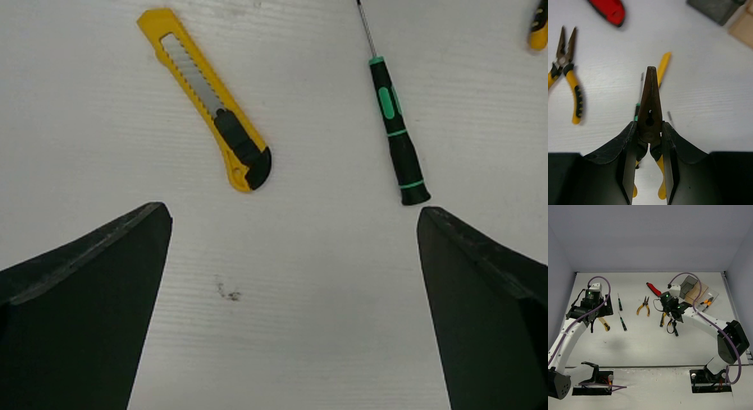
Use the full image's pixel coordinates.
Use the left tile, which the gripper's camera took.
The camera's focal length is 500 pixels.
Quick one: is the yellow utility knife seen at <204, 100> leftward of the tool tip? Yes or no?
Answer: Yes.
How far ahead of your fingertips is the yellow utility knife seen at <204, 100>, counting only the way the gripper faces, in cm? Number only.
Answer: 14.5
